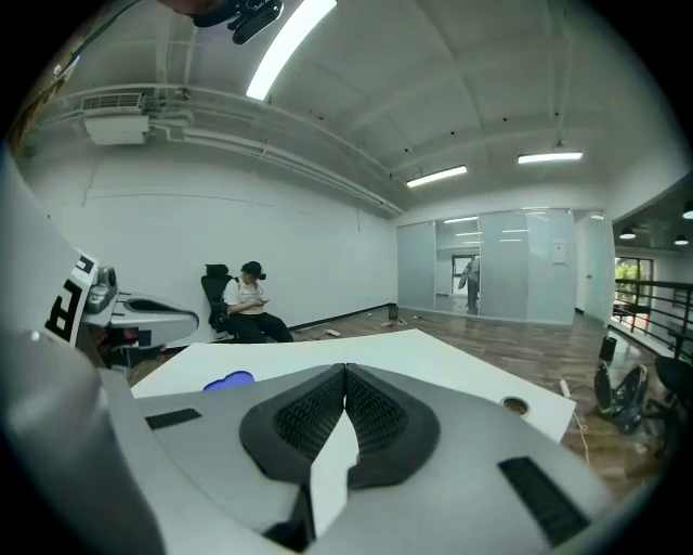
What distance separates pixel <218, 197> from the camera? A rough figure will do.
179 centimetres
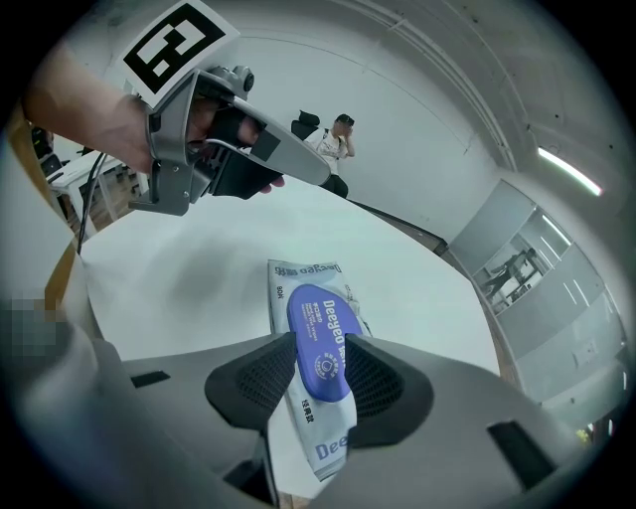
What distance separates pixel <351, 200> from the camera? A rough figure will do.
261 centimetres
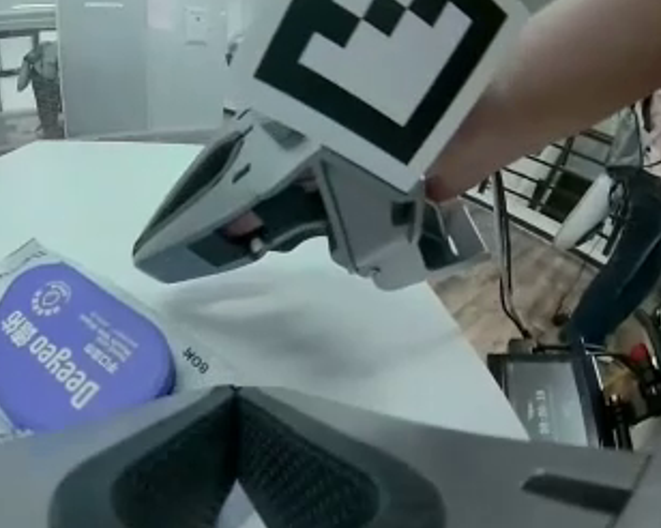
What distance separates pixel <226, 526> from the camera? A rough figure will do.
11 centimetres
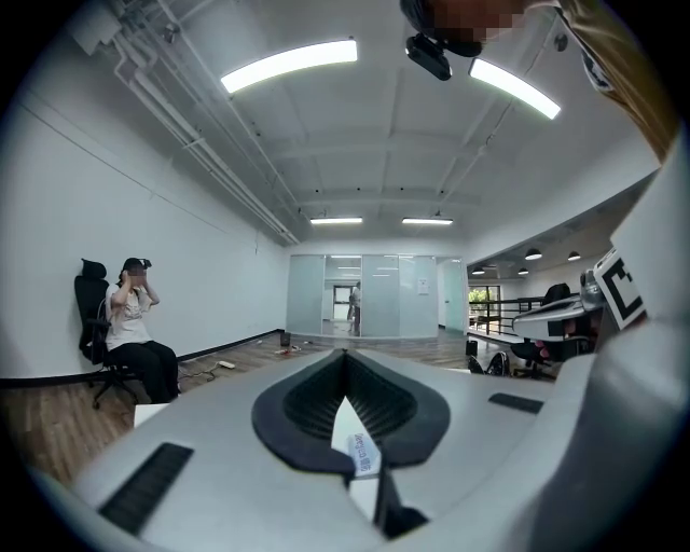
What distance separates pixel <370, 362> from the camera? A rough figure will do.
8 centimetres
